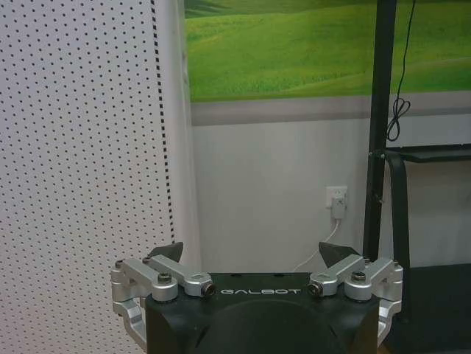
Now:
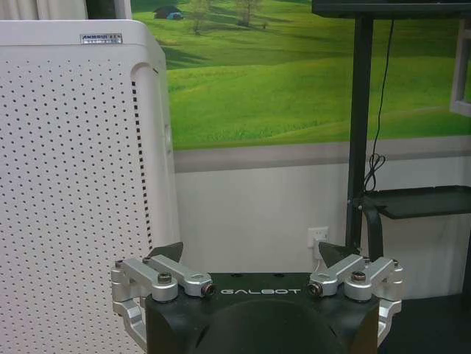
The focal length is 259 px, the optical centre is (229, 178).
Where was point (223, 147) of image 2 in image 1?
[240, 100]
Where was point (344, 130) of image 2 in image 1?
[366, 82]
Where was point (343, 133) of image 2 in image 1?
[365, 85]
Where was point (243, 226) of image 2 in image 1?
[259, 183]
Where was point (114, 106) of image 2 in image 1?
[136, 6]
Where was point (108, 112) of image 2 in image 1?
[130, 12]
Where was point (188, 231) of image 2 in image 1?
[203, 188]
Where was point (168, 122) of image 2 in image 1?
[187, 55]
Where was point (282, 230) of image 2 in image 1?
[299, 188]
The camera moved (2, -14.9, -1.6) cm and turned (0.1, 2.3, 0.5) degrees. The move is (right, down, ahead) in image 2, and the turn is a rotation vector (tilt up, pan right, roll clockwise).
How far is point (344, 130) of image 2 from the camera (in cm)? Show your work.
Match in image 1: (366, 82)
Lens distortion: small
With the camera's turn undone = (366, 82) rotated by (-0.1, -2.3, -0.5) degrees = (352, 83)
Parallax in y = 83 - 130 = -47 px
Pixels from centre = 83 - 178 = -95 px
Depth = (focal length * move down - pixels from centre * move ahead) / parallax = (259 * (-14.9) - (-95) * (-1.6)) / (-47) = (-3859.1 - 152) / (-47) = -4011.1 / (-47) = 85.3 cm
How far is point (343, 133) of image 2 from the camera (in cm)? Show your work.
Match in image 1: (365, 85)
Lens distortion: small
With the camera's turn undone = (365, 85) rotated by (-0.1, -2.3, -0.5) degrees = (351, 86)
Parallax in y = 86 - 133 = -47 px
Pixels from centre = 86 - 178 = -92 px
Depth = (focal length * move down - pixels from centre * move ahead) / parallax = (259 * (-14.9) - (-92) * (-1.6)) / (-47) = (-3859.1 - 147.2) / (-47) = -4006.3 / (-47) = 85.2 cm
